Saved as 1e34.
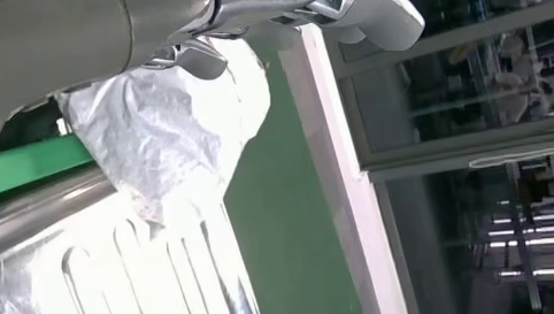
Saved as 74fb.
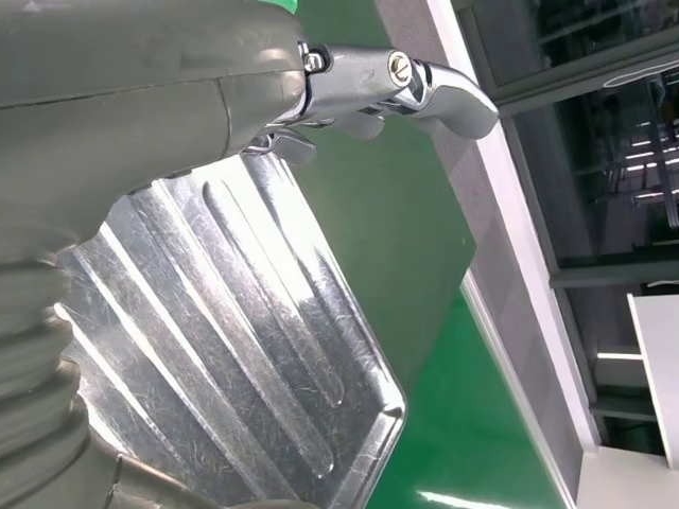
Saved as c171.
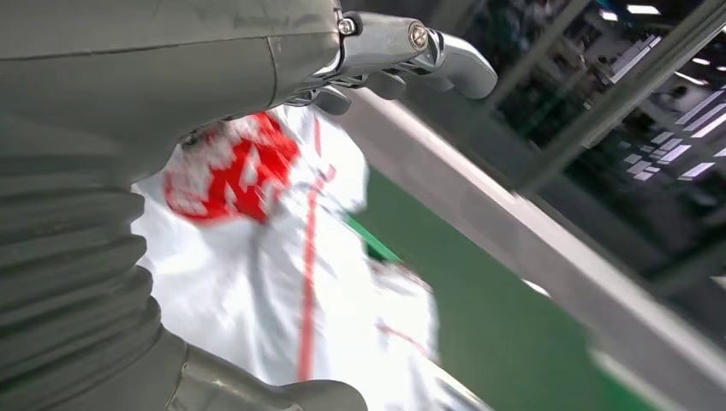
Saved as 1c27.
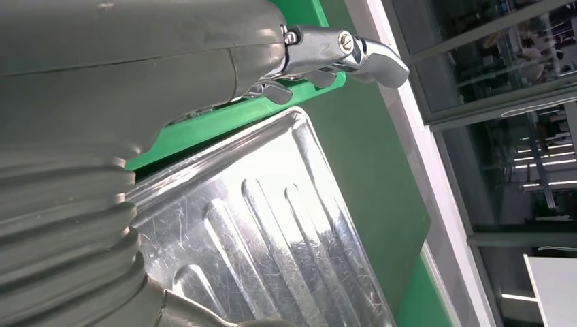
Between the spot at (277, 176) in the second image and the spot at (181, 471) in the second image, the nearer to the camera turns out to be the spot at (181, 471) in the second image.
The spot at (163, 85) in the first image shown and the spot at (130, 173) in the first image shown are 4.4 cm apart.
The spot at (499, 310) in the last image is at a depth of 341.6 cm.
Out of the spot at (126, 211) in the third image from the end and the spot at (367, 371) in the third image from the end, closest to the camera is the spot at (126, 211) in the third image from the end.
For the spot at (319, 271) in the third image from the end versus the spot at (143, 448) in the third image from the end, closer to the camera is the spot at (143, 448) in the third image from the end.
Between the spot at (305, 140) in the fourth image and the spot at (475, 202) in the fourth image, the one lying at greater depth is the spot at (475, 202) in the fourth image.
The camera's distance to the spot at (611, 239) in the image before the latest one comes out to 315.2 cm.
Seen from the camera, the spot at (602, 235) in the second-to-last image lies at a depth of 316.0 cm.
